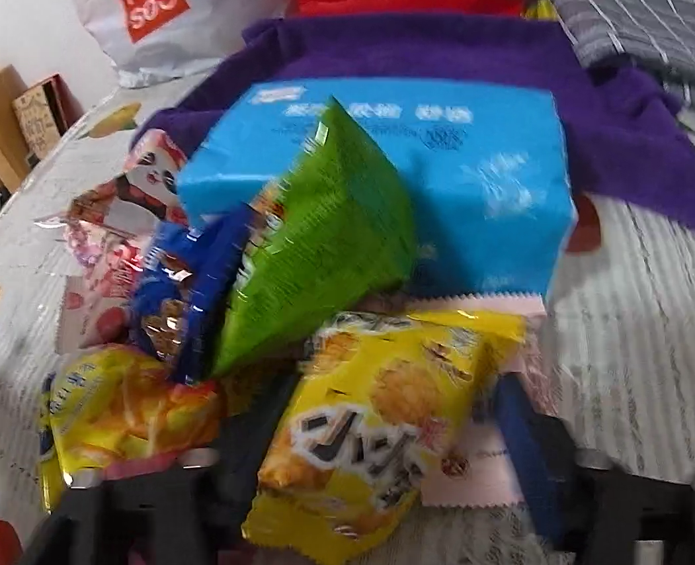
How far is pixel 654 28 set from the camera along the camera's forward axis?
0.763ft

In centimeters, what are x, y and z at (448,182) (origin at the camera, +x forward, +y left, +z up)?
(12.6, -3.2, 3.2)

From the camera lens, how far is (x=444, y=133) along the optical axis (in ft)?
0.455

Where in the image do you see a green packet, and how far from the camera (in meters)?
[323, 235], 0.108 meters

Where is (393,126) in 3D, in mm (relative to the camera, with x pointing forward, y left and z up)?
(146, -16, 59)

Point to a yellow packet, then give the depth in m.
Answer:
[376, 433], 0.079 m

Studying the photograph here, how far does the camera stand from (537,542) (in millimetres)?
99

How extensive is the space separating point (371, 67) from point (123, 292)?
27.3 cm

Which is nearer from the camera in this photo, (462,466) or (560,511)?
(560,511)

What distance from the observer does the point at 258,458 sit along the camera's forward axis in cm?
7.5

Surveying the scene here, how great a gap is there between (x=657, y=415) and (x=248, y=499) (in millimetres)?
144

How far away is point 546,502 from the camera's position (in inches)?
2.44

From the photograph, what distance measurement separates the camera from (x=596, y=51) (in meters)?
0.230

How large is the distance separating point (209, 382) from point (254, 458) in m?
0.048

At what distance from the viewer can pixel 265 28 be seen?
1.142ft

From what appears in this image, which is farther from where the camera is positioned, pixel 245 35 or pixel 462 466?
pixel 245 35

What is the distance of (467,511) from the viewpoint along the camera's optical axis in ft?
0.369

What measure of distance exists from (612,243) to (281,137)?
0.162 metres

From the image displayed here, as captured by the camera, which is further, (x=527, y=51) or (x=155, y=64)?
(x=155, y=64)
